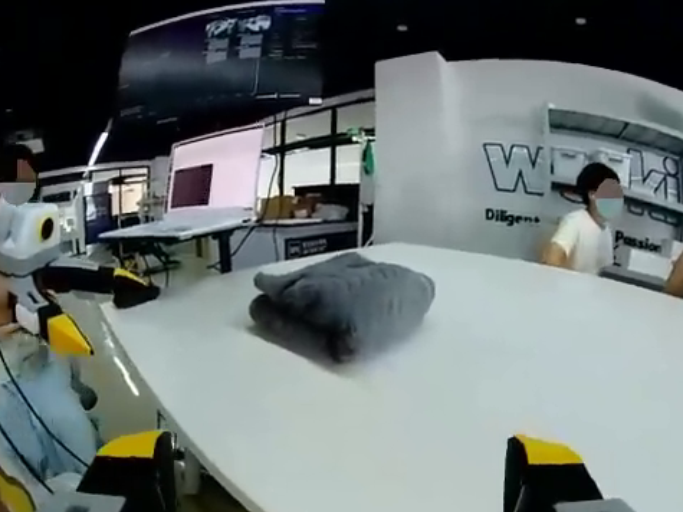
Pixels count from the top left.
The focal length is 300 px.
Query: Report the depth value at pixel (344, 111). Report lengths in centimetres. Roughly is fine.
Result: around 416 centimetres
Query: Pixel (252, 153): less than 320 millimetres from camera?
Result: no
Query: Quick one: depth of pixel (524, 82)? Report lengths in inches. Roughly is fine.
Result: around 93 inches
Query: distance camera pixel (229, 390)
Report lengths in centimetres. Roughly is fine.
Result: around 25 centimetres
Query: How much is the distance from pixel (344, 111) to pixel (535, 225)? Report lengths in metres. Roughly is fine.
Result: around 3.05 metres
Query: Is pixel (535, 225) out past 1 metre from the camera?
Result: yes
